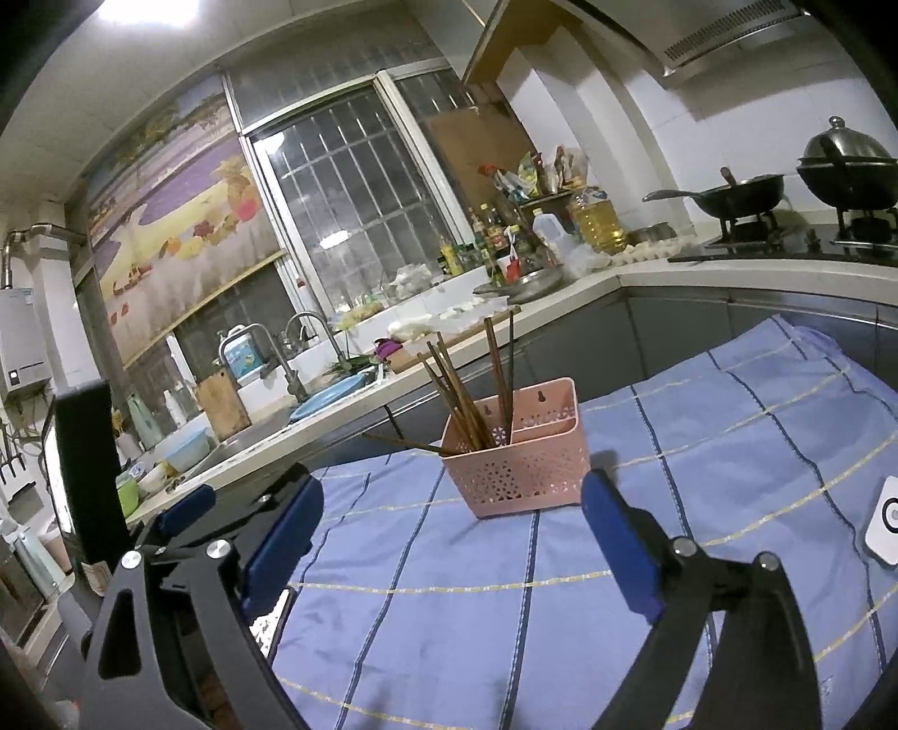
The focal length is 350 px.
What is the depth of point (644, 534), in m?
0.07
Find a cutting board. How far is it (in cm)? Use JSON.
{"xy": [216, 393], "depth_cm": 120.5}
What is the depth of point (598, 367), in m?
0.93
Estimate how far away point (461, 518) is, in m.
0.43
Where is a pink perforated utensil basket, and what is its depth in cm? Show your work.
Position in the image: (540, 470)
Opposite edges: (446, 467), (585, 437)
Size in the image = √((585 − 446)² + (467 − 437)²) = 142 px
True size ≈ 15.7 cm
Depth = focal length × true size ÷ size in the image = 350 × 15.7 ÷ 142 = 38.7 cm
